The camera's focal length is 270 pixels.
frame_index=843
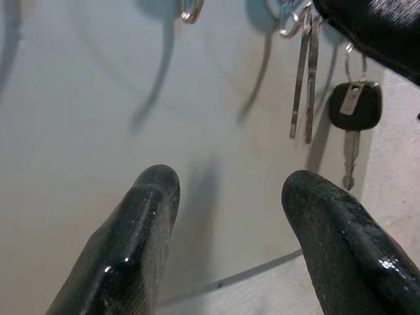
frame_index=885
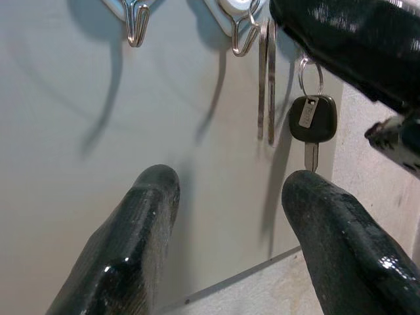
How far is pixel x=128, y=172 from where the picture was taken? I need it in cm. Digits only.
13.2
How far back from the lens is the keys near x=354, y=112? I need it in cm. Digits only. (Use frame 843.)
18.7
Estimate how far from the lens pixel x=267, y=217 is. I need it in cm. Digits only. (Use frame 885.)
19.8
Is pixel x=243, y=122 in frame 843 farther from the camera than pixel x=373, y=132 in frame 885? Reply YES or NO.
YES
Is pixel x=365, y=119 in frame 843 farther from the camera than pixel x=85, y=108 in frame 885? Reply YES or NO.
YES
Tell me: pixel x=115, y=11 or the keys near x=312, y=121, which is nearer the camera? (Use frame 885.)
pixel x=115, y=11
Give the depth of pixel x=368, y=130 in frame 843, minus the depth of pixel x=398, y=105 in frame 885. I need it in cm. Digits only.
11.8
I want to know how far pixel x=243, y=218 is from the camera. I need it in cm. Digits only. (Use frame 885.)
18.4
